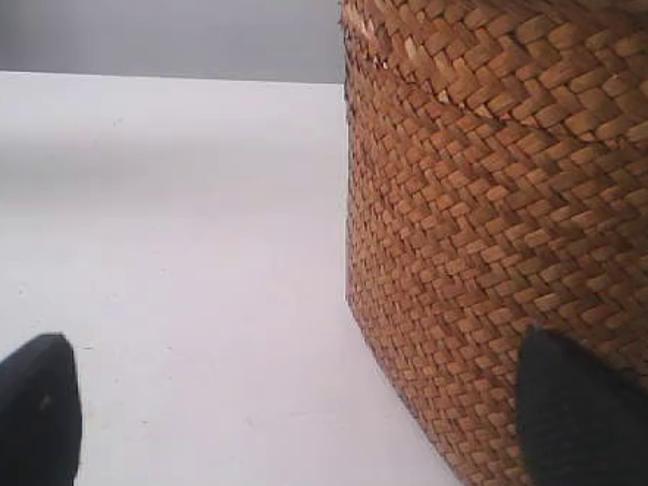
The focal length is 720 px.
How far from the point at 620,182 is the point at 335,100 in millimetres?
526

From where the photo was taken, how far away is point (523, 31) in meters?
0.186

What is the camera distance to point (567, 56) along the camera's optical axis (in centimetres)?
18.3

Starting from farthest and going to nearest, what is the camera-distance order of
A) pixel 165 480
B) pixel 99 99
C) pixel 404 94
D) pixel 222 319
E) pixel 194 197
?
pixel 99 99
pixel 194 197
pixel 222 319
pixel 165 480
pixel 404 94

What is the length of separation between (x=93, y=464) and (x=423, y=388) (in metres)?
0.141

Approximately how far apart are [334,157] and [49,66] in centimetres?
49.3

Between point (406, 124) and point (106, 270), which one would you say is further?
point (106, 270)

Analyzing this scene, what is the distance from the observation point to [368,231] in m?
0.299

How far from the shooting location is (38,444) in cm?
10.2

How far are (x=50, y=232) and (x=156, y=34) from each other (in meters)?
0.477

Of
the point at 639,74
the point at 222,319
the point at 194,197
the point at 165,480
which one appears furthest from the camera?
the point at 194,197

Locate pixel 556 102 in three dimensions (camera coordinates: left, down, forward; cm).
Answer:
(-6.1, -3.7, 19.3)

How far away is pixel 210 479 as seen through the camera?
306mm

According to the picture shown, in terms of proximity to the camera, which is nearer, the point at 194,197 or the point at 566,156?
the point at 566,156

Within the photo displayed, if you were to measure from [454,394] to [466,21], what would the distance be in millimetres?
145

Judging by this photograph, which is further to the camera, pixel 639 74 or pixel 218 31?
pixel 218 31

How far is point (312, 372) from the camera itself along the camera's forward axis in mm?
366

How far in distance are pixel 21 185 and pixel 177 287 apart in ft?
0.544

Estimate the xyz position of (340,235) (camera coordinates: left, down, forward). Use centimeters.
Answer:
(-1.1, -0.5, 47.8)

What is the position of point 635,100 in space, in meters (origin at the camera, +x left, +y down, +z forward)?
(-0.077, -0.035, 0.182)

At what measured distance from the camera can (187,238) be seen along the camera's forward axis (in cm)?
46.0

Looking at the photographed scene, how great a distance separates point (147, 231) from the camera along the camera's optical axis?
463mm

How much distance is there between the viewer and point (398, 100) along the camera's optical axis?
23.7cm
